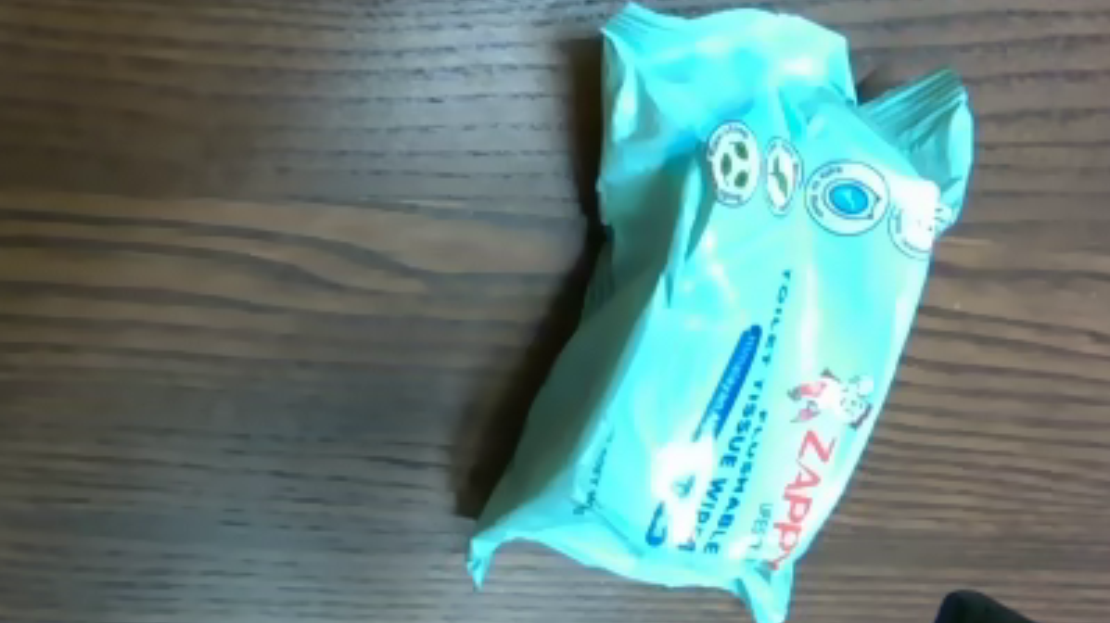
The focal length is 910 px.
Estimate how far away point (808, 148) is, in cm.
15.8
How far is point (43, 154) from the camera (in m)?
0.177
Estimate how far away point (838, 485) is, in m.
0.183
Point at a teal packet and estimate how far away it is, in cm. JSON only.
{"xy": [783, 193], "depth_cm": 15.8}
